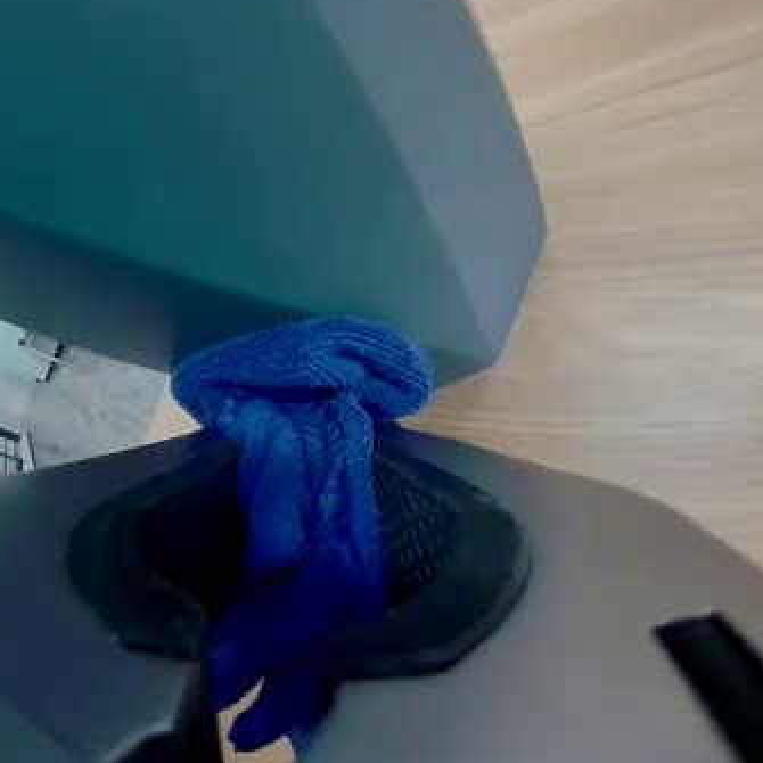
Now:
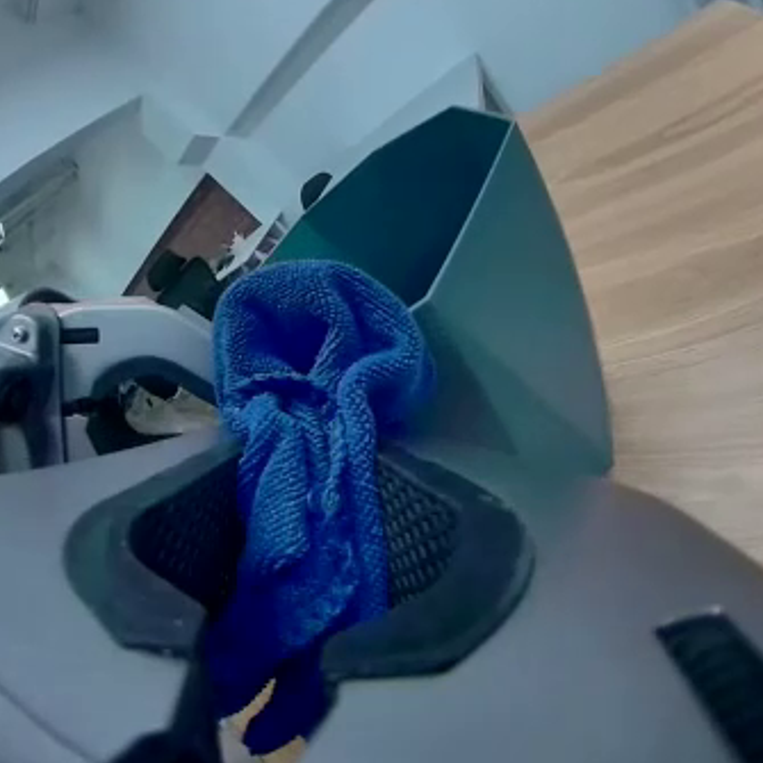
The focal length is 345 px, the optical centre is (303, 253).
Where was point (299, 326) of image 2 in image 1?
moved
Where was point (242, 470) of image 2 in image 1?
on the gripper
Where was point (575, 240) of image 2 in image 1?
[477, 4]
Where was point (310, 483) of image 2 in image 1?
on the gripper
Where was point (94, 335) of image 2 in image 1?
moved
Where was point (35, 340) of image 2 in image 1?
moved
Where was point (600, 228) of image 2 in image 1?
out of view
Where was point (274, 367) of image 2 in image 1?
on the gripper
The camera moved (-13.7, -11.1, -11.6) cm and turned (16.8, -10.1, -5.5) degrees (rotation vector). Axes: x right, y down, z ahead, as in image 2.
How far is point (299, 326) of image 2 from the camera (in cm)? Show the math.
In image 1: it moved, so can't triangulate
Depth by eye ≈ 10.2 cm
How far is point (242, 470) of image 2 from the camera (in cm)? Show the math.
In image 1: it moves with the camera, so can't triangulate
Depth by eye ≈ 8.0 cm
